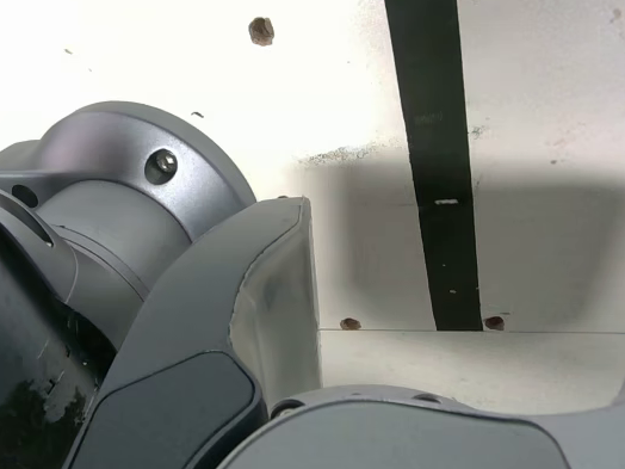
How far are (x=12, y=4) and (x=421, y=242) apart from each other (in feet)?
0.57

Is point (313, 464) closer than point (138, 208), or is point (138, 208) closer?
point (313, 464)

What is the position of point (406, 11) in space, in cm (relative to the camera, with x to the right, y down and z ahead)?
(2.7, -6.6, 13.8)

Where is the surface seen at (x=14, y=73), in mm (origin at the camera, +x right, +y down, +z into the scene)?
(-118, -64, 183)

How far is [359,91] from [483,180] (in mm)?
53

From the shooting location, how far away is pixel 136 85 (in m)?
0.17

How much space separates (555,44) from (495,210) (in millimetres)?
57

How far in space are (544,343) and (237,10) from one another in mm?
179

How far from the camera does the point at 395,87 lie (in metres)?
0.15

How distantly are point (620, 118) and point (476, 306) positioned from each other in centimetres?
8.9

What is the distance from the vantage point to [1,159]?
0.651ft

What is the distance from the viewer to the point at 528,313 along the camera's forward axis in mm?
193

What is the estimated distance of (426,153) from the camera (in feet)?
0.53

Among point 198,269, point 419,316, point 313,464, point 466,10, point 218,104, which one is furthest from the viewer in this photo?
point 419,316

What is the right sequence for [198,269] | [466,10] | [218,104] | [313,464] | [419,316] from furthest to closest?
[419,316] → [218,104] → [466,10] → [198,269] → [313,464]

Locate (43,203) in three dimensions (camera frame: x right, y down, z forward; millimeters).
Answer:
(-107, -12, 182)

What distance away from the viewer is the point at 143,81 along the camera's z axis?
172 mm

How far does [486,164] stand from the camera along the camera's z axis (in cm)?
16.0

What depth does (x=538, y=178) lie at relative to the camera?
158 mm

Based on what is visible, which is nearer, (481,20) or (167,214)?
(481,20)

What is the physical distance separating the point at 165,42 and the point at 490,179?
122mm

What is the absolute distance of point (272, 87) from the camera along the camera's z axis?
16.2 cm

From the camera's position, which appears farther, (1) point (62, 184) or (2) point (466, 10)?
(1) point (62, 184)
